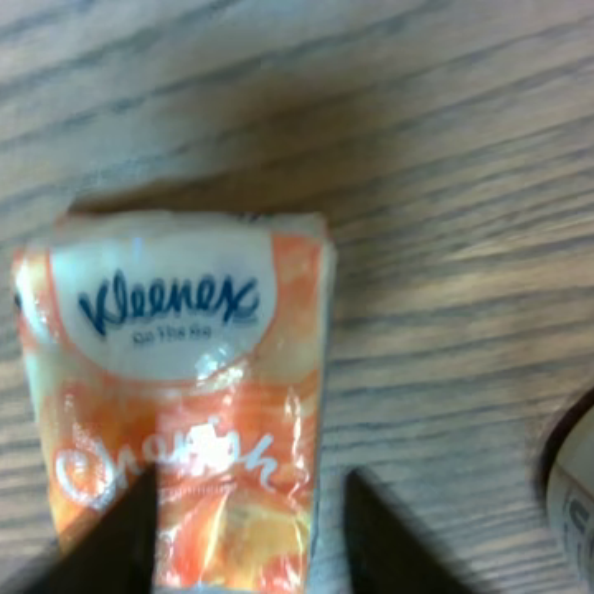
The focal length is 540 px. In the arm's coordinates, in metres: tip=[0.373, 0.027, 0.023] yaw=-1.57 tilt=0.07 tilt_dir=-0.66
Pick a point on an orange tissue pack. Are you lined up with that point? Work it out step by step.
Orange tissue pack: at (174, 302)
Going straight down, the gripper lands at: (255, 491)
Offset right in the picture ≈ -0.013 m
Offset up in the picture ≈ 0.035 m
Picture right, in the arm's axes = (cos(yaw), sin(yaw)) = (cos(-1.57), sin(-1.57)) = (0.001, -1.000)
Picture up, in the arm's axes = (-sin(yaw), cos(yaw)) = (1.000, 0.001)
Move = offset right · picture right + offset up · picture up = -0.013 · (0.001, -1.000) + 0.035 · (1.000, 0.001) = (0.035, 0.013) m
New position = tip + move = (0.373, 0.027) + (0.035, 0.013) = (0.408, 0.040) m
Distance to move = √(0.035² + 0.013²) = 0.037 m
Lined up (within 0.02 m)? 0.037 ≥ 0.02, so no
